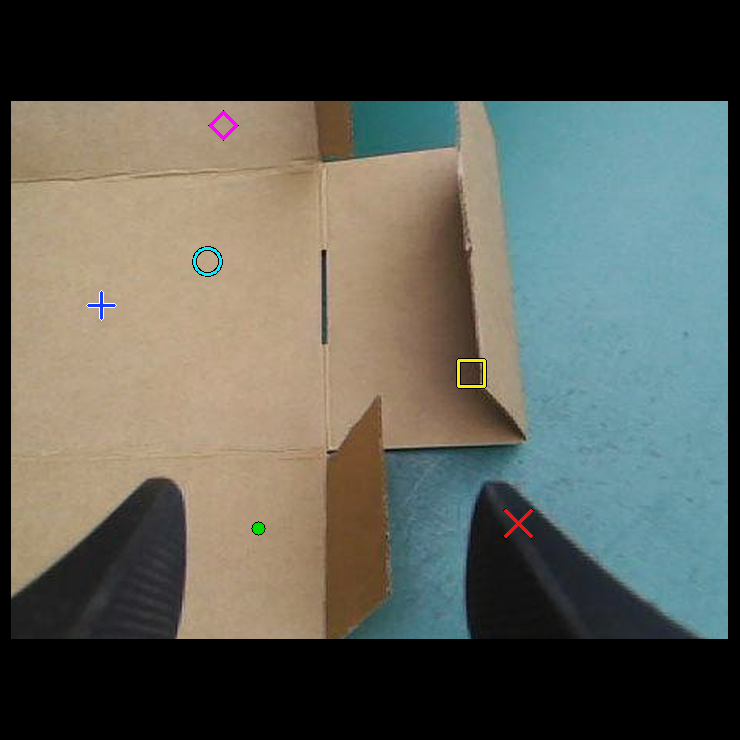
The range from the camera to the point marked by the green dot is 40.4 cm.
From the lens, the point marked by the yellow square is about 42.9 cm away.
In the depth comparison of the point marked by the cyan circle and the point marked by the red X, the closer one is the point marked by the red X.
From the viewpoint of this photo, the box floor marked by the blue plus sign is 45.2 cm away.
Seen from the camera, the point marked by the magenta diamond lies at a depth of 47.3 cm.
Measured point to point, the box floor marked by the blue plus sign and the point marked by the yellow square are 22.0 cm apart.
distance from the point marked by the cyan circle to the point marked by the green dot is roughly 16.2 cm
